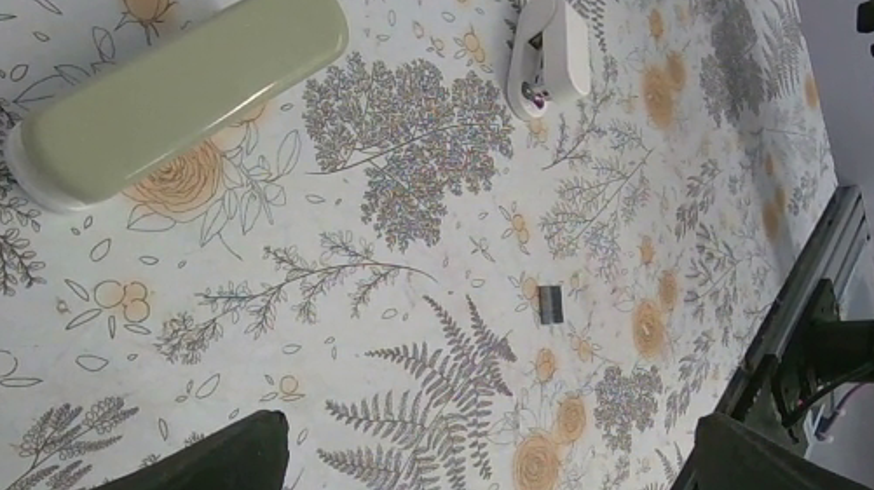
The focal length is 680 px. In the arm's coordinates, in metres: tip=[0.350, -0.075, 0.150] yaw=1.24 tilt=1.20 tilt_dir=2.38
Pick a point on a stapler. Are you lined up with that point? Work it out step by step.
Stapler: at (552, 63)
Spot straight below the gripper: (207, 426)
Offset right in the image ≈ 0.152 m
Offset up in the image ≈ 0.188 m
Image right, in the arm's axes = (cos(yaw), sin(yaw)) = (cos(1.24), sin(1.24)) = (0.325, 0.946)
Image up, in the arm's axes = (-sin(yaw), cos(yaw)) = (-0.946, 0.325)
Move = offset right · image right + offset up · image up = 0.152 · (0.325, 0.946) + 0.188 · (-0.946, 0.325) = (-0.128, 0.205) m
Goal = tip + move = (0.350, -0.075) + (-0.128, 0.205) = (0.222, 0.130) m
Length of the move = √((-0.128)² + 0.205²) = 0.242 m
Lined up (within 0.02 m)? 0.242 ≥ 0.02, so no
